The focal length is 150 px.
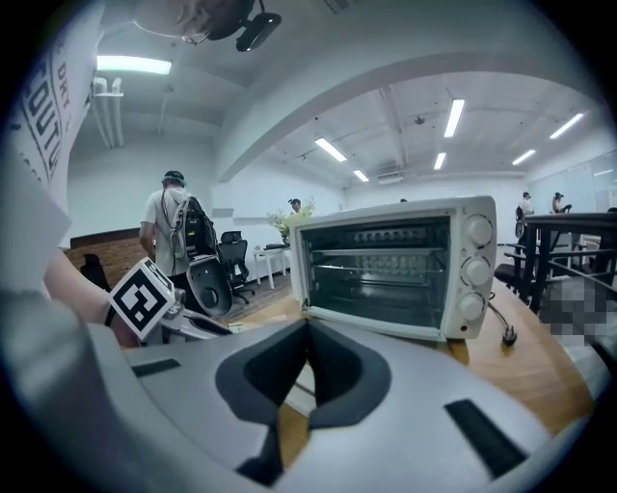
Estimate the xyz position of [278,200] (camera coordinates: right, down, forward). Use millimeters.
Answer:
(-708, -993, 3165)

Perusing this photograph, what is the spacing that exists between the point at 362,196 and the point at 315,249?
5462 mm

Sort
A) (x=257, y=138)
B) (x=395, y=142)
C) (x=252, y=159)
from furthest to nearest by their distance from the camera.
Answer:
(x=395, y=142)
(x=252, y=159)
(x=257, y=138)

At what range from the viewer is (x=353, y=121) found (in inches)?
91.52

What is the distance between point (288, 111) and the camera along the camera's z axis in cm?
96.9

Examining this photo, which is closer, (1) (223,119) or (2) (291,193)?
(1) (223,119)

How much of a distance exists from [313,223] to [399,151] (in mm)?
4807

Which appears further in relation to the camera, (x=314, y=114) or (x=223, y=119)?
(x=223, y=119)

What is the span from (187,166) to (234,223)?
4.230ft

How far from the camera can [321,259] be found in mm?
360

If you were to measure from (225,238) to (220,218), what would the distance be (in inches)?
27.37

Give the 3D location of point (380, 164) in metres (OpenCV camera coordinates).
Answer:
(2.380, -2.706, 4.229)

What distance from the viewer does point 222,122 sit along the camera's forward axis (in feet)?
5.704

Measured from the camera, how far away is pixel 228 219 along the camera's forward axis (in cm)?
227.1

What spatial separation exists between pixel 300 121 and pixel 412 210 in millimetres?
1417

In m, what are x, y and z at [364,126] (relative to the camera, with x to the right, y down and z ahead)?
(1.176, -2.508, 2.465)

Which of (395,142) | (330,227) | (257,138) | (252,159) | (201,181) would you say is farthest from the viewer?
(395,142)

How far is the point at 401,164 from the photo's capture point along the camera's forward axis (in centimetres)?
396.1

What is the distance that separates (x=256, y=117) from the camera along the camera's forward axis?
122.5cm

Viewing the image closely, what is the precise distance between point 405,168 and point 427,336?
5542 millimetres

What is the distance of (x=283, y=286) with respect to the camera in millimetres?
2558

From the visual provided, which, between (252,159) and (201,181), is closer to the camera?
(252,159)

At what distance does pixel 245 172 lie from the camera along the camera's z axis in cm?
256.3
